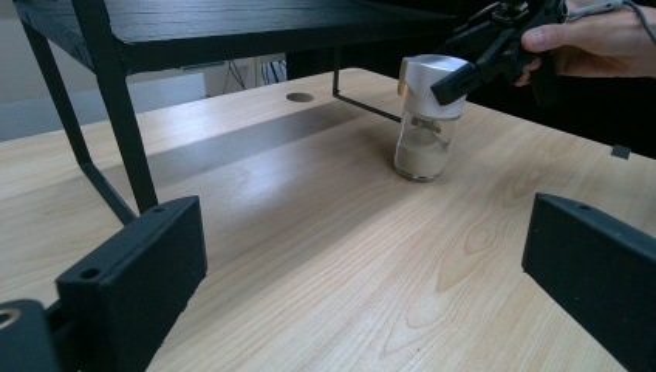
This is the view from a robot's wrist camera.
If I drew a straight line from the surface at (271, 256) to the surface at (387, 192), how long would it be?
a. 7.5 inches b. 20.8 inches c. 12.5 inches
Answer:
a. 7.5 inches
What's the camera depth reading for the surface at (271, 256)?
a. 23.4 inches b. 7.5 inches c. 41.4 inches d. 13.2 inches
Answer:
d. 13.2 inches
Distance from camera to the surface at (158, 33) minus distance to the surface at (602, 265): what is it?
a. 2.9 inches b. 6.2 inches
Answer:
b. 6.2 inches
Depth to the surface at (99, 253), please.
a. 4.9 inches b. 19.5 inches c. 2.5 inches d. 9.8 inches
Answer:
c. 2.5 inches
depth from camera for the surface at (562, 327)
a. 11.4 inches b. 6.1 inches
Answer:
a. 11.4 inches
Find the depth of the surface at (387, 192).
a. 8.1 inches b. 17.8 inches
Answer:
b. 17.8 inches
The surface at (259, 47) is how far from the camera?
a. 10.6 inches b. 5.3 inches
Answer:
a. 10.6 inches
